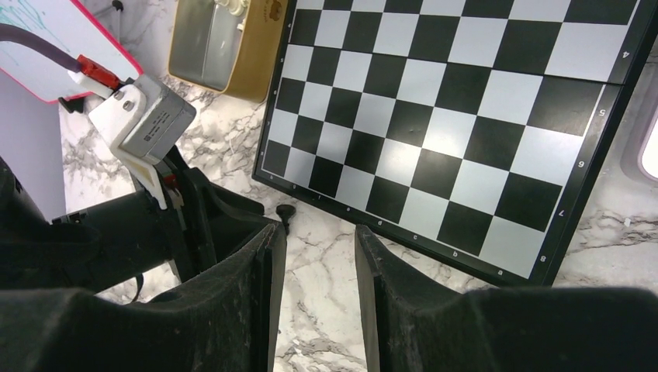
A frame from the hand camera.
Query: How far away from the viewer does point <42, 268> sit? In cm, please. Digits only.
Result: 18.0
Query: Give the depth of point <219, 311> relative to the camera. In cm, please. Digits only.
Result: 6.4
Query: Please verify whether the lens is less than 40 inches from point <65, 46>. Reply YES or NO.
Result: YES
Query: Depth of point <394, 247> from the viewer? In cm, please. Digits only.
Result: 29.0
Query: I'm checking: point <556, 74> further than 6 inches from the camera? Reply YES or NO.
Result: YES
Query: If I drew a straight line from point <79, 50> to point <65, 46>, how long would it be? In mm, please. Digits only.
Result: 27
